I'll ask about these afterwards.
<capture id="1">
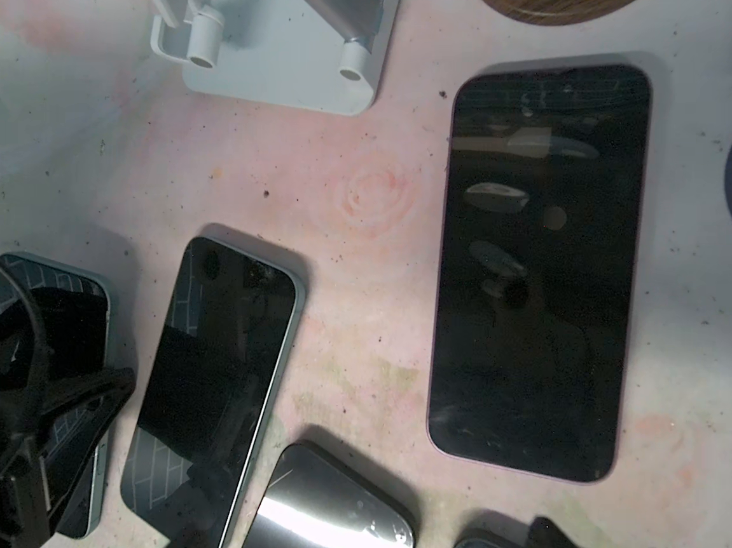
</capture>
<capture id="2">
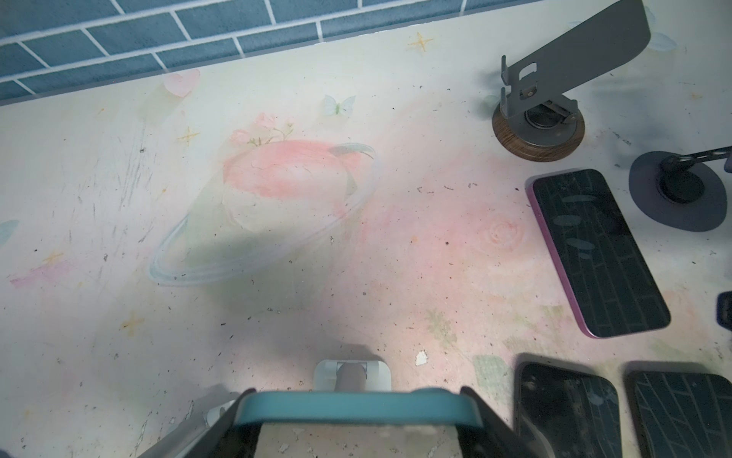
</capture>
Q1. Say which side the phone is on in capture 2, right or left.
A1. right

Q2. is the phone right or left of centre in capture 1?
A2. left

